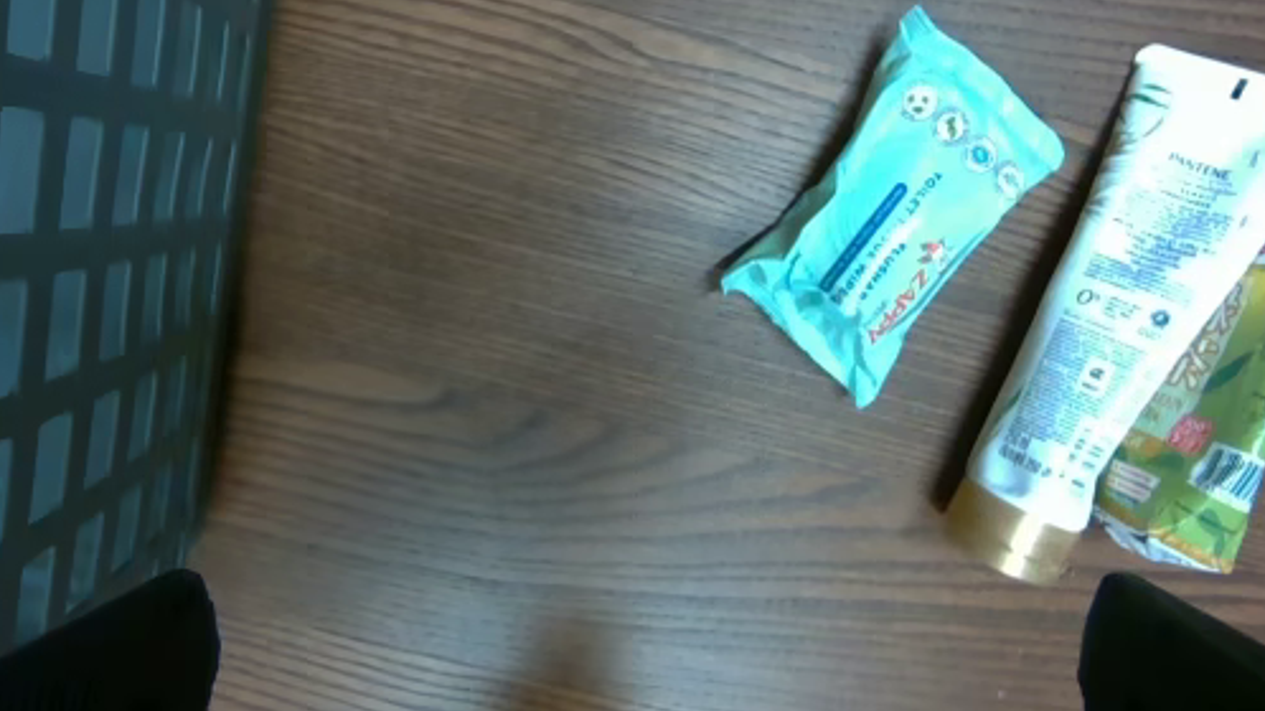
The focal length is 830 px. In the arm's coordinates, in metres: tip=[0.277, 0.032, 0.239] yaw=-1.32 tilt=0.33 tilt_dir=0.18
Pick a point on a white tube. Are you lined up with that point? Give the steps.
White tube: at (1228, 135)
Going straight down, the gripper lands at: (619, 332)
Error right in the picture: about 0.229 m
Error up in the picture: about 0.080 m
Picture right, in the arm's axes = (cos(yaw), sin(yaw)) = (cos(-1.32), sin(-1.32)) = (0.248, -0.969)
Picture up, in the arm's axes = (-sin(yaw), cos(yaw)) = (0.969, 0.248)
Move = error right * picture right + error up * picture up = 0.229 * (0.248, -0.969) + 0.080 * (0.969, 0.248) = (0.134, -0.202) m
Target = tip + move = (0.277, 0.032) + (0.134, -0.202) = (0.411, -0.170) m
Distance to move = sqrt(0.134^2 + (-0.202)^2) = 0.242 m
Lined up (within 0.02 m)? 0.242 >= 0.02, so no
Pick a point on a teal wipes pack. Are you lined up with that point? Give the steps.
Teal wipes pack: at (951, 151)
Going straight down, the gripper lands at: (619, 332)
Error right in the picture: about 0.122 m
Error up in the picture: about 0.073 m
Picture right, in the arm's axes = (cos(yaw), sin(yaw)) = (cos(-1.32), sin(-1.32)) = (0.248, -0.969)
Picture up, in the arm's axes = (-sin(yaw), cos(yaw)) = (0.969, 0.248)
Move = error right * picture right + error up * picture up = 0.122 * (0.248, -0.969) + 0.073 * (0.969, 0.248) = (0.101, -0.100) m
Target = tip + move = (0.277, 0.032) + (0.101, -0.100) = (0.378, -0.068) m
Distance to move = sqrt(0.101^2 + (-0.100)^2) = 0.142 m
Lined up (within 0.02 m)? 0.142 >= 0.02, so no
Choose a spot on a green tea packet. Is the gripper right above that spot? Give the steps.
Green tea packet: at (1182, 476)
Going straight down, the gripper lands at: (619, 332)
Error right in the picture: about 0.209 m
Error up in the picture: about -0.046 m
Picture right, in the arm's axes = (cos(yaw), sin(yaw)) = (cos(-1.32), sin(-1.32)) = (0.248, -0.969)
Picture up, in the arm's axes = (-sin(yaw), cos(yaw)) = (0.969, 0.248)
Move = error right * picture right + error up * picture up = 0.209 * (0.248, -0.969) + (-0.046) * (0.969, 0.248) = (0.007, -0.214) m
Target = tip + move = (0.277, 0.032) + (0.007, -0.214) = (0.284, -0.182) m
Distance to move = sqrt(0.007^2 + (-0.214)^2) = 0.214 m
Lined up (within 0.02 m)? 0.214 >= 0.02, so no
